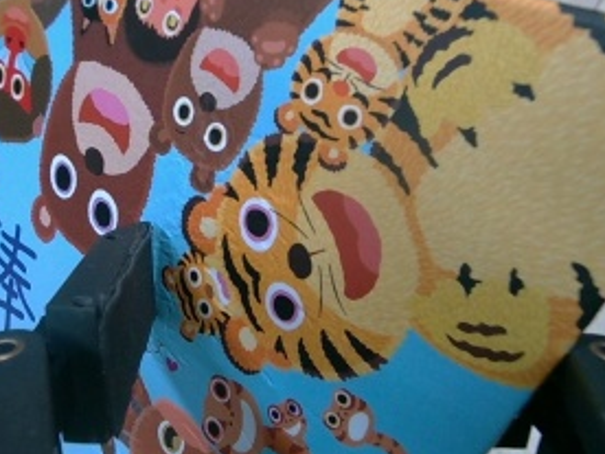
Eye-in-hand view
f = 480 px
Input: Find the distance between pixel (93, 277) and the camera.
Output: 74 mm
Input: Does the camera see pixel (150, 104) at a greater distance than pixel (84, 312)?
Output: yes
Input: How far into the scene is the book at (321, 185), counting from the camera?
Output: 77 mm
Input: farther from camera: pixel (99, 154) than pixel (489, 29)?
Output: yes
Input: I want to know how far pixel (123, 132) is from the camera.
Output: 95 mm
